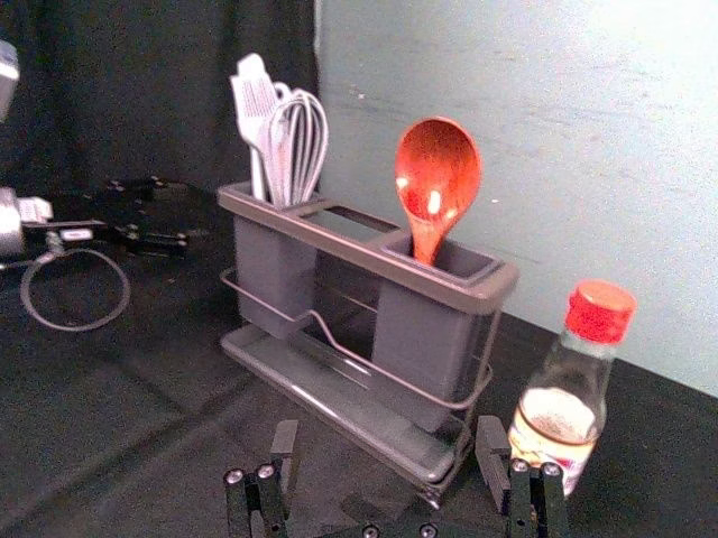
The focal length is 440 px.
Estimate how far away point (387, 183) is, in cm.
94.3
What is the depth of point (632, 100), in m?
0.640
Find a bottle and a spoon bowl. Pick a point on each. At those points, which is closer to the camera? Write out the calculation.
Bottle: at (559, 417), depth ≈ 24.8 cm
Spoon bowl: at (438, 167), depth ≈ 29.5 cm
Compare the depths: 24.8 < 29.5
Answer: bottle
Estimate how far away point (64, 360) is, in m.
0.390
